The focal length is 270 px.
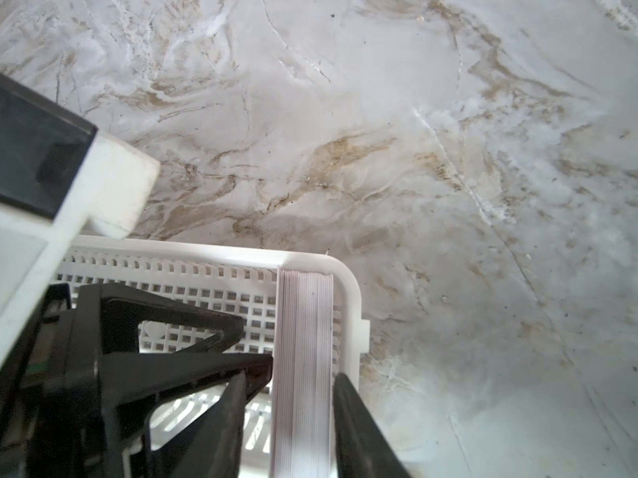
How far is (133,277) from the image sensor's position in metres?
0.183

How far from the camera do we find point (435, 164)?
0.186 metres

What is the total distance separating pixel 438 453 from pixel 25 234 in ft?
0.686

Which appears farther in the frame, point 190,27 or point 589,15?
point 190,27

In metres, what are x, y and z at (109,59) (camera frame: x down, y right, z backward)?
(-0.152, -0.190, -0.221)

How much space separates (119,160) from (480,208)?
0.192 meters

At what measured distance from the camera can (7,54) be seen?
0.233 metres

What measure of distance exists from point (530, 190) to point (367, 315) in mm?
122

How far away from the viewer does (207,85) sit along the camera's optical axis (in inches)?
8.22

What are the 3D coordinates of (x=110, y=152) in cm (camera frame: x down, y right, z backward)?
(-2.6, -6.6, -7.8)

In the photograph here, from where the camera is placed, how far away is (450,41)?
199 mm

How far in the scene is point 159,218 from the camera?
193 mm

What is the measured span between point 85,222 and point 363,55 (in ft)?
0.670

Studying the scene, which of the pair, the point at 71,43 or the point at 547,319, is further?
the point at 71,43

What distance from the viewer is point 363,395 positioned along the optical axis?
16.5cm

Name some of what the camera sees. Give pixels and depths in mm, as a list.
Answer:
- white basket [202, 250]: 141 mm

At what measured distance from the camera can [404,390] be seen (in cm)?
16.5
